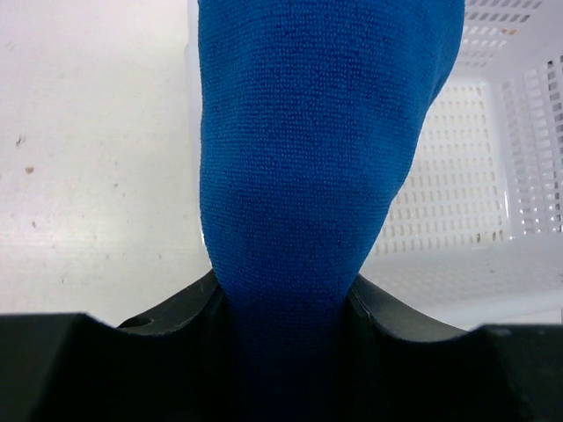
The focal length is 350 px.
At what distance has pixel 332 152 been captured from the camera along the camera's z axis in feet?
0.274

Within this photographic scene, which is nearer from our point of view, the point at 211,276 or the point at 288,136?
the point at 288,136

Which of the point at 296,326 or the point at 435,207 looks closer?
the point at 296,326

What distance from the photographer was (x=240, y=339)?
3.87 inches

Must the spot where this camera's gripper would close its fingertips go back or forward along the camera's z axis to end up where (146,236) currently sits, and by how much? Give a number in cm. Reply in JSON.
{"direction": "forward", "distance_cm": 15.7}

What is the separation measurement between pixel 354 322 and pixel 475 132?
1.204 feet

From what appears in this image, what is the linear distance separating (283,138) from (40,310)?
0.305 metres

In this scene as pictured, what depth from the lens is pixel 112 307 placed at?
0.295 meters

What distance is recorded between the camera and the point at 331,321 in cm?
9.6

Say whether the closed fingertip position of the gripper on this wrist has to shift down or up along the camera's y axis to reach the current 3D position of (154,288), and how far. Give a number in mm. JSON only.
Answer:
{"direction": "down", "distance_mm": 46}

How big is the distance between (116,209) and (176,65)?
0.147 metres

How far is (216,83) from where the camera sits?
92mm

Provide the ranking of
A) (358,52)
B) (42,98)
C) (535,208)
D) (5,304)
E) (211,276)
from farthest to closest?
(535,208)
(42,98)
(5,304)
(211,276)
(358,52)

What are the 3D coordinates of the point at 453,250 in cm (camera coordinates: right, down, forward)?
(17.0, 3.5, 35.5)

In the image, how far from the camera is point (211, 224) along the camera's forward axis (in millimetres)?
94

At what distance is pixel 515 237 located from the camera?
36.5 cm

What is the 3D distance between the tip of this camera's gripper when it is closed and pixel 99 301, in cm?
22.2

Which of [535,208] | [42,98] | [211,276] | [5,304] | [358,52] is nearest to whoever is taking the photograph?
[358,52]

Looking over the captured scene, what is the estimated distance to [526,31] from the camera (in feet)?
1.069

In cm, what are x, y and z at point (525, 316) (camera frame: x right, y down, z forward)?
(25.2, 10.7, 36.4)

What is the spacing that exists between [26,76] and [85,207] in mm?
129

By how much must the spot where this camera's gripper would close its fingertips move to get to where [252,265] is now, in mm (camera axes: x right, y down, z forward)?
(-8, -5, -59)

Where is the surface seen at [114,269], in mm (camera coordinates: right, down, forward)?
(-151, 46, 299)

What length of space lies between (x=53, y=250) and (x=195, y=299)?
268mm

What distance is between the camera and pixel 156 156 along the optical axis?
31.5 centimetres

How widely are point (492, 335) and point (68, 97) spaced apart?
1.212 feet

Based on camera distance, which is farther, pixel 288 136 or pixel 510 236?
pixel 510 236
